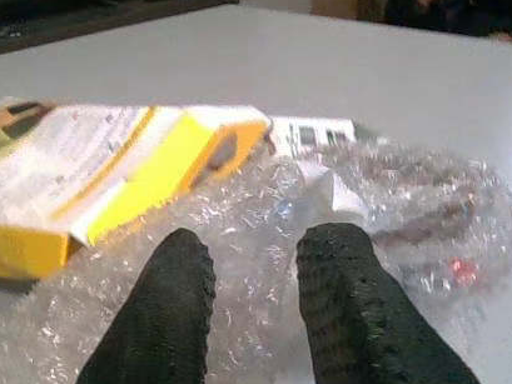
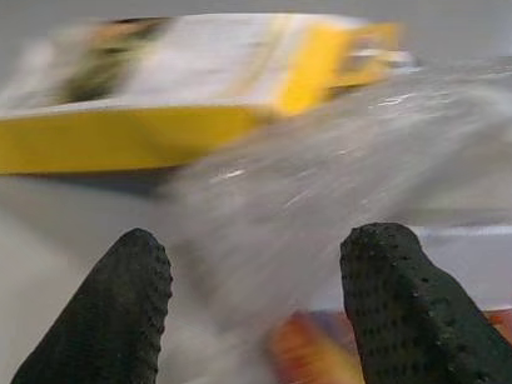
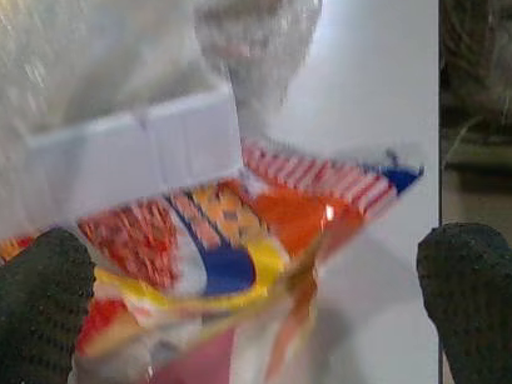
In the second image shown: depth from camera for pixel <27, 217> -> About 0.231m
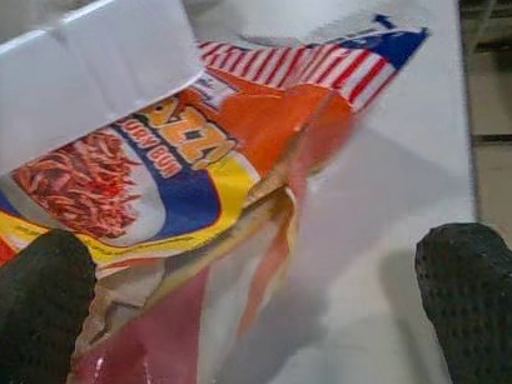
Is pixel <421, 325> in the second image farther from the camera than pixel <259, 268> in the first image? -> No
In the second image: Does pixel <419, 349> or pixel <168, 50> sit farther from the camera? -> Pixel <168, 50>
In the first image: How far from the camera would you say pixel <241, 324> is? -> About 0.112m
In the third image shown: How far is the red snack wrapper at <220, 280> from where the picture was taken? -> About 0.153m
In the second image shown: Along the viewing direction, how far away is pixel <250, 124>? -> About 0.202m
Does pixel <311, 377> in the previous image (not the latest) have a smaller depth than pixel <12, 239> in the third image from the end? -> Yes
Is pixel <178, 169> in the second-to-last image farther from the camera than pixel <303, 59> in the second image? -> No
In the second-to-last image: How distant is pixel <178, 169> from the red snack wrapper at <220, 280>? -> About 0.040m
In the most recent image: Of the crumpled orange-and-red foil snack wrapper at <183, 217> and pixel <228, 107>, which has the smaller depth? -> The crumpled orange-and-red foil snack wrapper at <183, 217>
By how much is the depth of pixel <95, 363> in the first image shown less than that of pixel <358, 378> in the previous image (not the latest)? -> 0.084m
